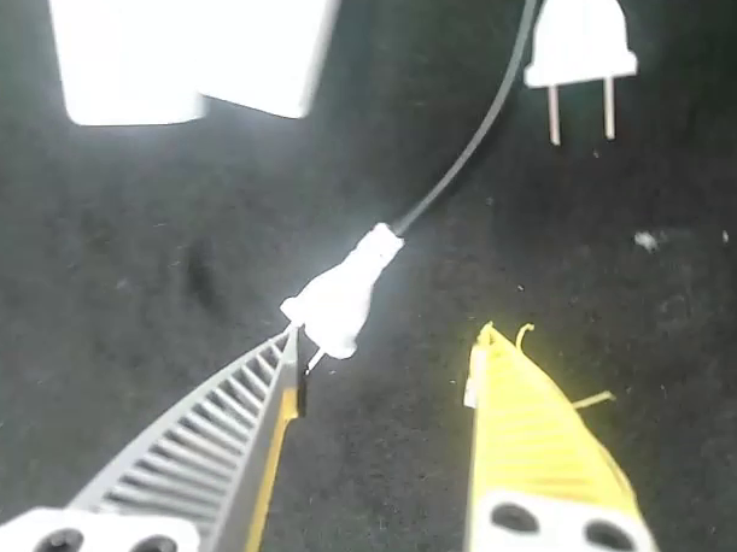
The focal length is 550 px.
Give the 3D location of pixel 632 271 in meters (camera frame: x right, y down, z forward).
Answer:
(0.071, -0.001, 0.149)

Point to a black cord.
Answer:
[463,162]

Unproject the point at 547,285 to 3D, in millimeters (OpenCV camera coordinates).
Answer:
(49, 2, 154)

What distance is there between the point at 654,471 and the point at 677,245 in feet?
0.235

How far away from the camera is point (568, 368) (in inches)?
6.35

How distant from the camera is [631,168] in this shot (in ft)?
0.461

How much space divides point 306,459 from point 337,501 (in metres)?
0.019

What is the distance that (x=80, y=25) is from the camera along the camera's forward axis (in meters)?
0.128

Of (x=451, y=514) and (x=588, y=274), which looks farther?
(x=451, y=514)

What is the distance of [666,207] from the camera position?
14.3 cm

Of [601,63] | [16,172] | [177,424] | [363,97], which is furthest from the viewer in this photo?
[16,172]

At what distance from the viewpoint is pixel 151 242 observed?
0.551ft

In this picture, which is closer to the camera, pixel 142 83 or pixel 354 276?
pixel 142 83

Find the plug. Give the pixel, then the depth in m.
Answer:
(343, 303), 0.155 m

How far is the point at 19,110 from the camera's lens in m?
0.160

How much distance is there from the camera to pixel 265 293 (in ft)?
0.551

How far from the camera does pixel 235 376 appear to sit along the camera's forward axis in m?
0.105

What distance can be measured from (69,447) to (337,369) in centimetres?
11.1
